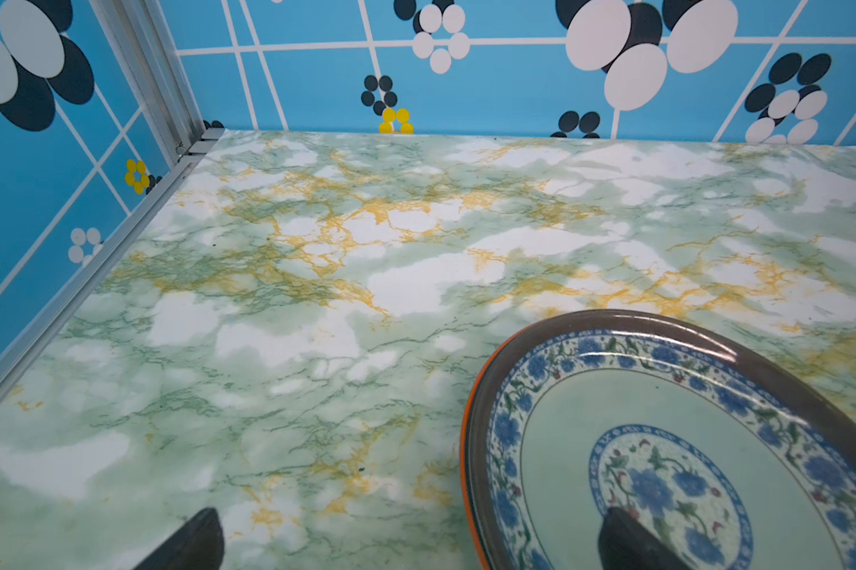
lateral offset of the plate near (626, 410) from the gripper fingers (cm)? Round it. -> 10 cm to the right
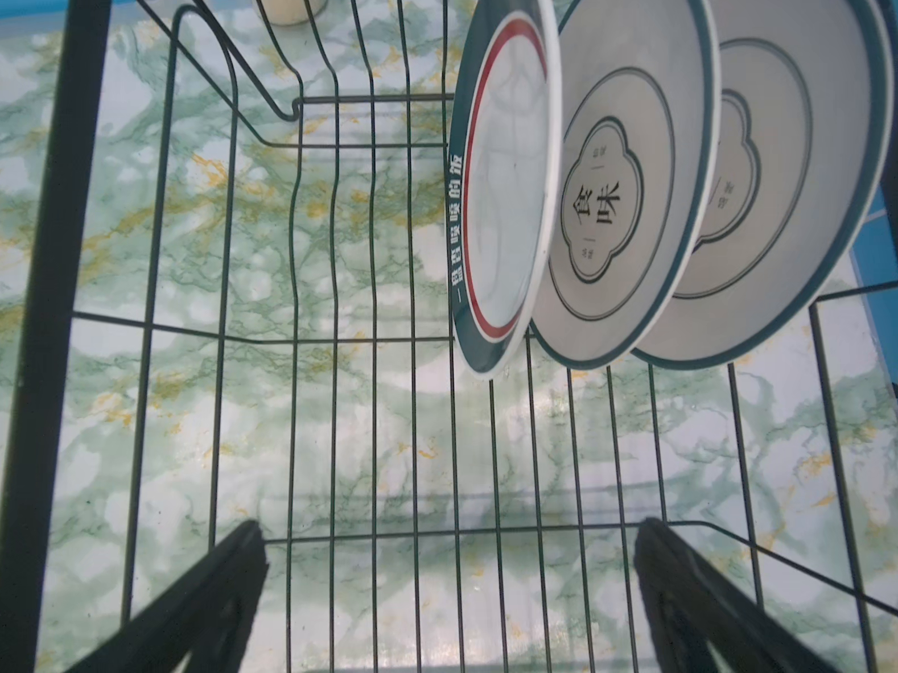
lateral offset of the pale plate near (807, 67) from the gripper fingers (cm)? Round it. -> 13 cm to the right
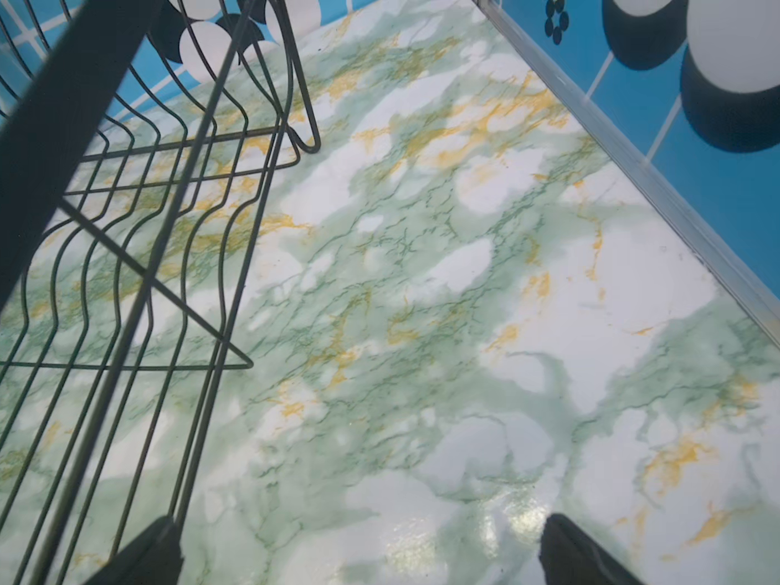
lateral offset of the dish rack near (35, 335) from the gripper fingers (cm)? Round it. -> 23 cm to the left
